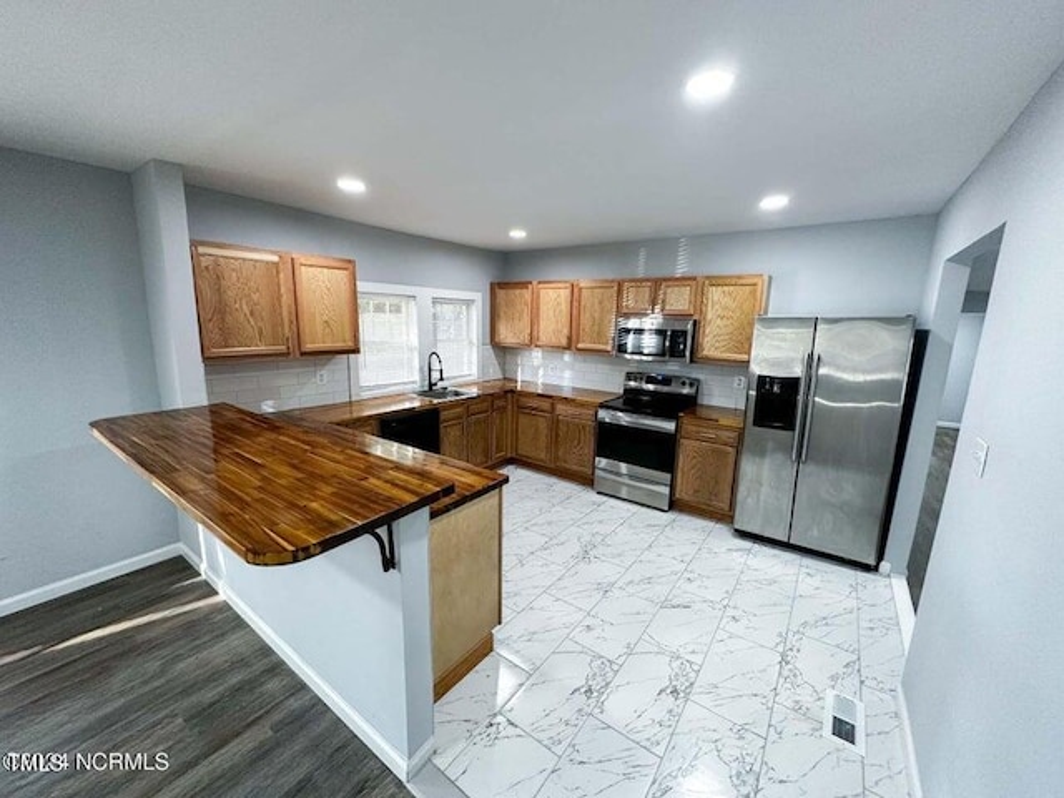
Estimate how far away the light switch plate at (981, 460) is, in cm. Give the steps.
Endpoints: (984, 439), (977, 476)
Physical size ≈ 13.4 cm
Size in pixels = √((984 - 977)² + (476 - 439)²) = 38 px
Focal length ≈ 430 px
Distance = focal length · physical size / size in pixels = 430 · 13.4 / 38 = 151.6 cm
